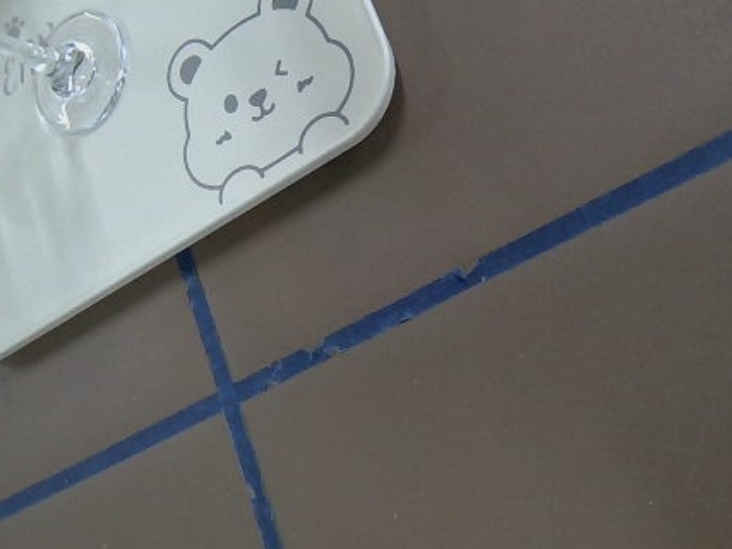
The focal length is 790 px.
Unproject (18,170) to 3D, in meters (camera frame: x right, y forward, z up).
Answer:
(-0.201, 0.465, 0.060)

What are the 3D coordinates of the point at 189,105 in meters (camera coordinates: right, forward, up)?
(-0.090, 0.408, 0.086)

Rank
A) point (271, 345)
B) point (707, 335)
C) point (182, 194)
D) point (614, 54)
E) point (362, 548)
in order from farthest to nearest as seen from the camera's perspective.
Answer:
point (182, 194) > point (271, 345) > point (362, 548) > point (614, 54) > point (707, 335)

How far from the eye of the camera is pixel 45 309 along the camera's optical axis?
0.440 meters

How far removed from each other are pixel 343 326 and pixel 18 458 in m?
0.217

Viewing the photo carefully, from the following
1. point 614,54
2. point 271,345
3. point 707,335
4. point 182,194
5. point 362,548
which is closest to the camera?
point 707,335

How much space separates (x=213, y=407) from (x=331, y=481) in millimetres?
73

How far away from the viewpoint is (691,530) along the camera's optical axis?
0.277 metres

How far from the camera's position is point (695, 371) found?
0.281 m

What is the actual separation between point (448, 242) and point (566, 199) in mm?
52

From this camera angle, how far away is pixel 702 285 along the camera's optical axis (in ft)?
0.928

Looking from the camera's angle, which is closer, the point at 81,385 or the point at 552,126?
the point at 552,126

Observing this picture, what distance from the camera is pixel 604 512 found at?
29.1cm

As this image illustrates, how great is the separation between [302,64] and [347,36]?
0.084 ft

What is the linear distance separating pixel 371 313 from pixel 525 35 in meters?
0.134

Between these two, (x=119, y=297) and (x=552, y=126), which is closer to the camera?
(x=552, y=126)

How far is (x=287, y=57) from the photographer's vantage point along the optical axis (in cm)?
38.1

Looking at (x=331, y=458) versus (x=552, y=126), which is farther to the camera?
(x=331, y=458)

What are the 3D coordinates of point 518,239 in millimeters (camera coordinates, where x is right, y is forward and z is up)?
(62, 318, 14)

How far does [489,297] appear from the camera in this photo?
0.321m

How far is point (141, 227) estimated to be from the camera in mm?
414

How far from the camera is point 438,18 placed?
34.6cm

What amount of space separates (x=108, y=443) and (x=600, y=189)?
0.275 meters
